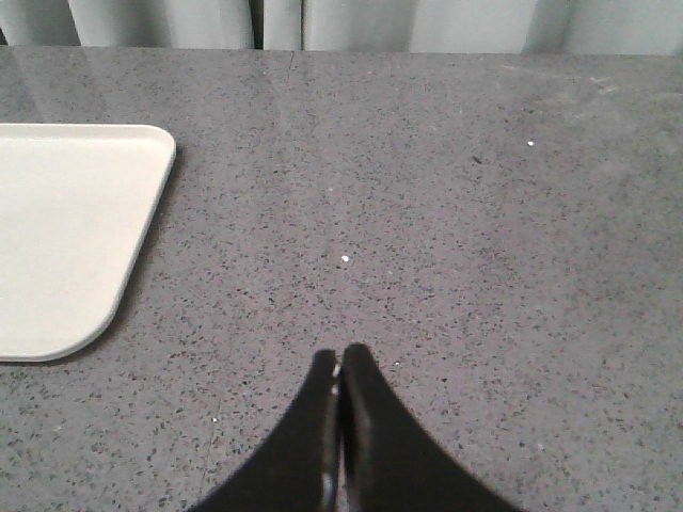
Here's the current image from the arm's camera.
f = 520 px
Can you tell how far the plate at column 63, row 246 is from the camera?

35.2 centimeters

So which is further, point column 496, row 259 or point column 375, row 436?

point column 496, row 259

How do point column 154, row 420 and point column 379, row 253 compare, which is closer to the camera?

point column 154, row 420

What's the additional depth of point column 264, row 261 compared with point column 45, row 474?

9.5 centimeters

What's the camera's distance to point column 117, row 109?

47.8 centimeters

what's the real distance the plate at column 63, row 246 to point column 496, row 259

28.7 centimeters

